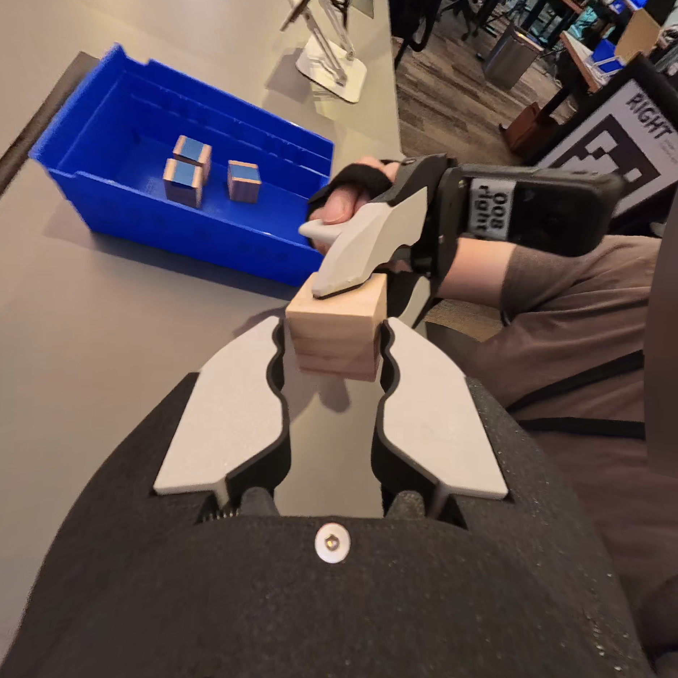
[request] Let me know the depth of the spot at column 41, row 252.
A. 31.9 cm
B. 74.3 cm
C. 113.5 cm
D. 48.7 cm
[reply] A
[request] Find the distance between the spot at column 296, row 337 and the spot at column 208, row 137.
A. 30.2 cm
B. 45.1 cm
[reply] B
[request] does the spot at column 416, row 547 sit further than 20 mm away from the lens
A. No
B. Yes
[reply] B
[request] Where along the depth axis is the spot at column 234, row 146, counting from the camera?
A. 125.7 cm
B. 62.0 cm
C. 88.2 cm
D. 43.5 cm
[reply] D
